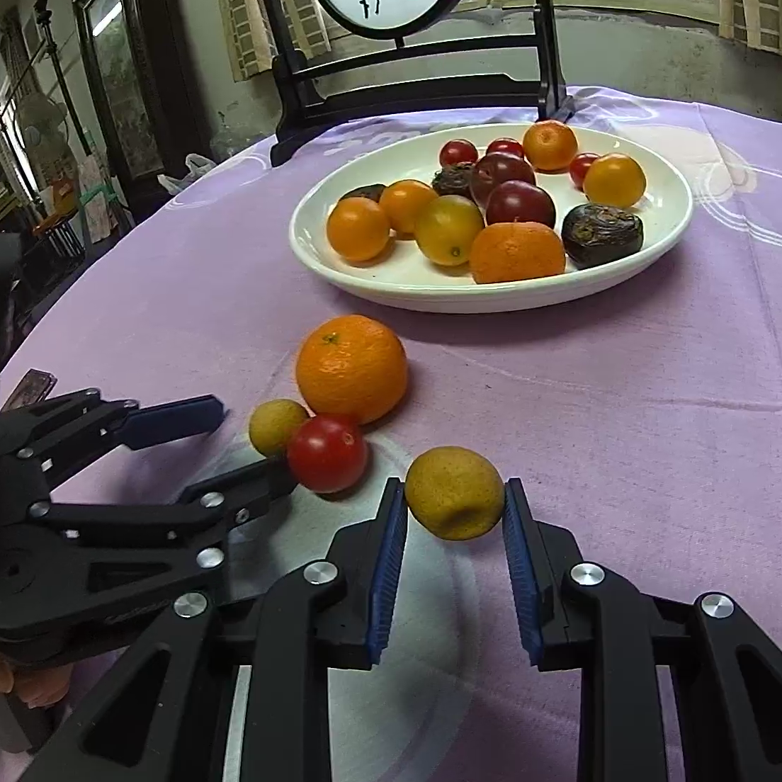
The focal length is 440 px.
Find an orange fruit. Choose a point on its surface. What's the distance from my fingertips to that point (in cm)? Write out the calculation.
Where the fingertips would meet: pixel (458, 501), depth: about 12.9 cm
Orange fruit: pixel (352, 370), depth: about 16.0 cm
Ahead = object depth - fingertip depth = 16.0 - 12.9 = 3.1 cm
Right of the fingertips: about -3.9 cm
Down from the fingertips: about -4.1 cm
Straight-line distance = sqrt(ahead^2 + right^2 + down^2) = sqrt(3.1^2 + (-3.9)^2 + (-4.1)^2) = 6.5 cm
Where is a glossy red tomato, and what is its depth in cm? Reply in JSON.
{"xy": [458, 152], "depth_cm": 31.0}
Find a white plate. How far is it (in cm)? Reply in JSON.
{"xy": [458, 293], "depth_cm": 17.2}
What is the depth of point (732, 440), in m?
0.15
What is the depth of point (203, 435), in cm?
19.1
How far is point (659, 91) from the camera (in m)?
0.78
